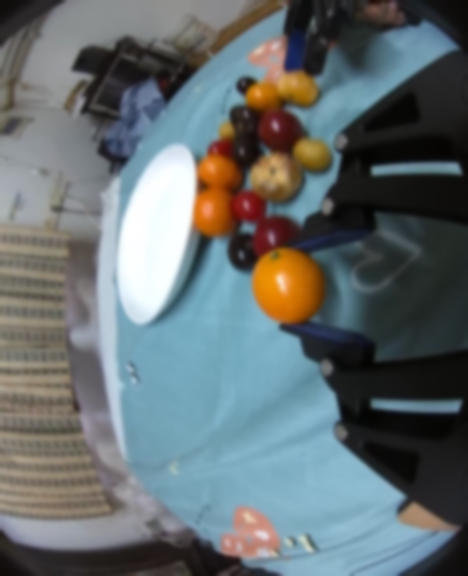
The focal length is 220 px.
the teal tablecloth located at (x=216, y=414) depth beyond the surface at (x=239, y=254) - 1.4in
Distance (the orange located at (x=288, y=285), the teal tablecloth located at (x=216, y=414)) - 6.9in
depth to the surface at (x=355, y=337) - 2.9in
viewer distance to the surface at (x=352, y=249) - 5.0in
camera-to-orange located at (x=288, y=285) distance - 3.7in
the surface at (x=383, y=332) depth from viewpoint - 4.2in
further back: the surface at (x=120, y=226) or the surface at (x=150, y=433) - the surface at (x=120, y=226)
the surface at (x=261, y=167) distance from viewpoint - 6.0in
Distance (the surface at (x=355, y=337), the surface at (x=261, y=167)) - 5.4in
